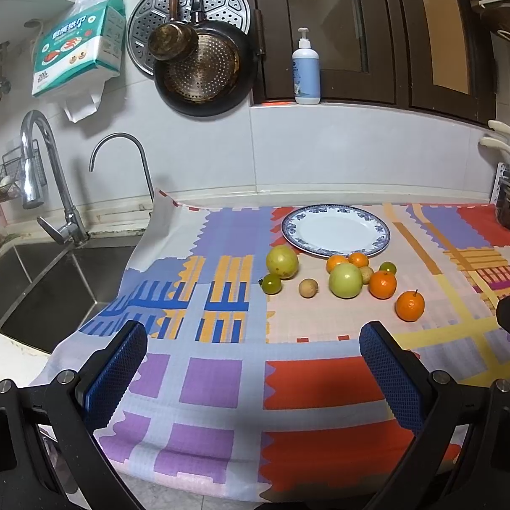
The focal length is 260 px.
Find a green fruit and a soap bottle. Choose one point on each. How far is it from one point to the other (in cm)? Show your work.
Green fruit: at (345, 281), depth ≈ 32.8 cm
Soap bottle: at (306, 59), depth ≈ 43.3 cm
Difference in the image plane ≈ 44.8 cm
Depth difference = 43.3 - 32.8 = 10.5 cm
Total distance = sqrt(difference in the image plane^2 + depth difference^2) = sqrt(44.8^2 + 10.5^2) = 46.0 cm
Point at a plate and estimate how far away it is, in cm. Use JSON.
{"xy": [322, 230], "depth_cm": 50.7}
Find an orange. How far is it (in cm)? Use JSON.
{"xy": [383, 281], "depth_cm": 32.1}
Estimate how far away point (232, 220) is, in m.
0.579
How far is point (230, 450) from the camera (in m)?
0.182
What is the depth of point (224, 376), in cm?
25.6
